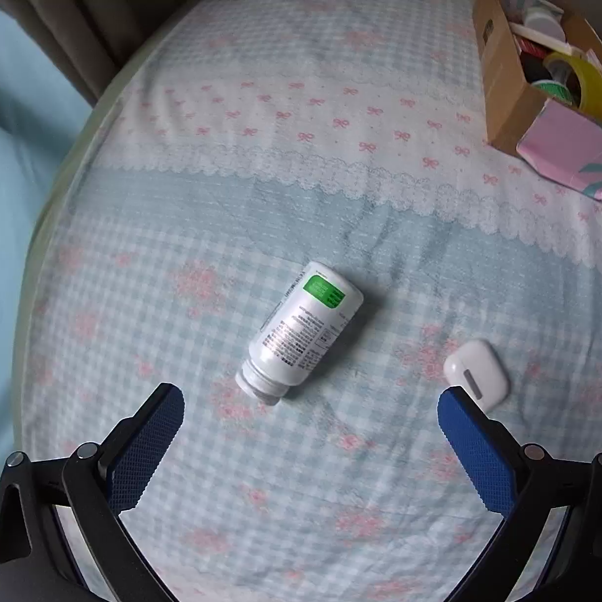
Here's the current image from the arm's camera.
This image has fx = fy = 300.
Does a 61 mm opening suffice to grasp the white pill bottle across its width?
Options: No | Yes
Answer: Yes
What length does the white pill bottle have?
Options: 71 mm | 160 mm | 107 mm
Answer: 107 mm
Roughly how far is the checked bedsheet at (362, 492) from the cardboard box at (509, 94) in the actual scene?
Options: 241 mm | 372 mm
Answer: 372 mm
